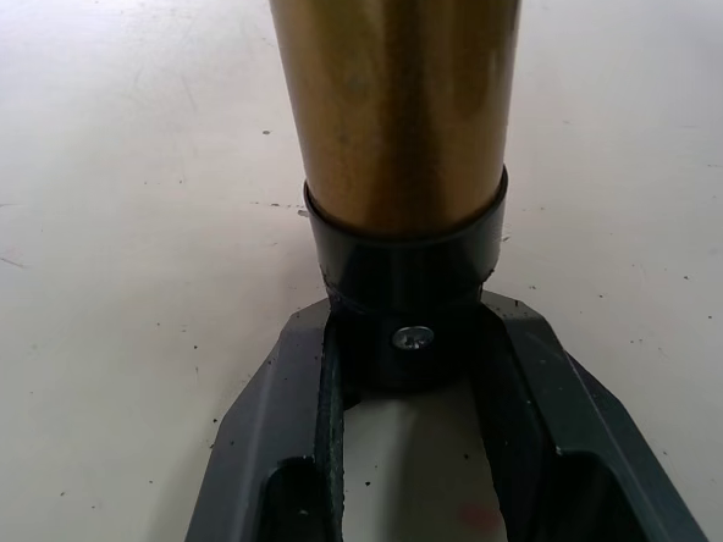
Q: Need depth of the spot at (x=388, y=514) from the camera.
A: 3.3 inches
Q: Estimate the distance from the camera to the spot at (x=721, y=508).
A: 3.2 inches
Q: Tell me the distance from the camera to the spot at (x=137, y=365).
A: 4.1 inches
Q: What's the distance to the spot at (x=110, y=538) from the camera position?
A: 3.3 inches
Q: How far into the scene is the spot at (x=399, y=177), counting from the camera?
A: 2.4 inches
